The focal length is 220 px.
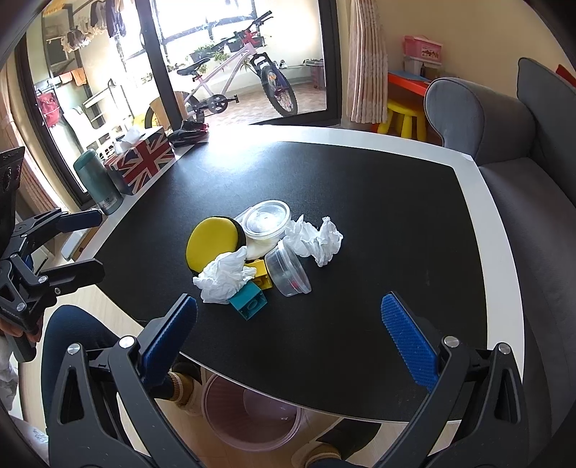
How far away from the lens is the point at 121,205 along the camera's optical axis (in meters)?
0.411

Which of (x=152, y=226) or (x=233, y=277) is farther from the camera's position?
(x=152, y=226)

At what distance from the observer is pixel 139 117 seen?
2.159 m

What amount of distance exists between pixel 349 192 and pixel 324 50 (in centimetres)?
133.1

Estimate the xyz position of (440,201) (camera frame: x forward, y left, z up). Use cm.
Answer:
(29.8, -25.0, 5.4)

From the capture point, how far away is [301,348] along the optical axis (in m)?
0.195

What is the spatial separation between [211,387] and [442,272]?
47.6cm

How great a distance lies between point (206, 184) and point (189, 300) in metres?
0.344

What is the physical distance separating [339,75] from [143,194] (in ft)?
4.582

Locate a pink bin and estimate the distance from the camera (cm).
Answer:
(251,418), 44.7 cm

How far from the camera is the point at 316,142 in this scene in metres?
0.452

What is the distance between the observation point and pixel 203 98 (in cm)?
135.2

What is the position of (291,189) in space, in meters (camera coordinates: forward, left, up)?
(0.352, -0.007, 0.071)

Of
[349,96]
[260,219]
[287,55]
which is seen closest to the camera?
[260,219]

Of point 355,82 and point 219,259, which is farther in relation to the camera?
point 355,82

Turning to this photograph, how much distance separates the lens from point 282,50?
181.1cm

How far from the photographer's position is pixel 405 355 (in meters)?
0.077

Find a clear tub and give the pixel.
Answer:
(288,270)

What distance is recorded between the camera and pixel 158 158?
46.7cm

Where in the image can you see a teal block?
(250, 304)
